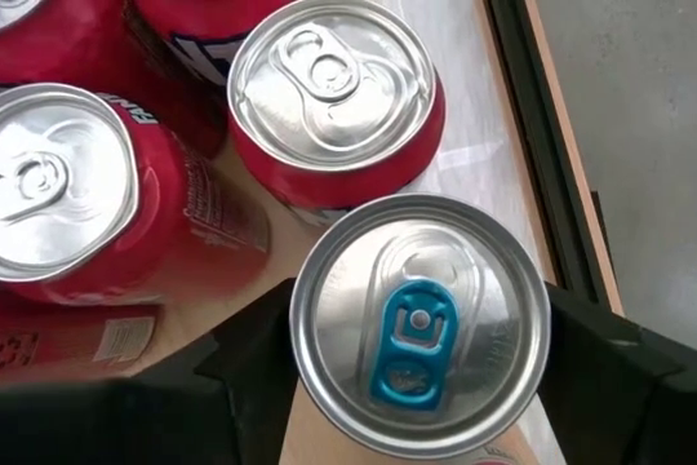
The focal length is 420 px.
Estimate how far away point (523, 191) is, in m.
0.285
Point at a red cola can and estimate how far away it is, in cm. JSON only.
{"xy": [103, 221], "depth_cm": 11.2}
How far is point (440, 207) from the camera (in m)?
0.087
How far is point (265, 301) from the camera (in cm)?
9.0
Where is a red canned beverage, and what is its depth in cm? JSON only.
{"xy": [336, 92], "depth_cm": 10.9}
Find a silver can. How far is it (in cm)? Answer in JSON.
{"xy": [422, 304], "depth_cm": 8.3}
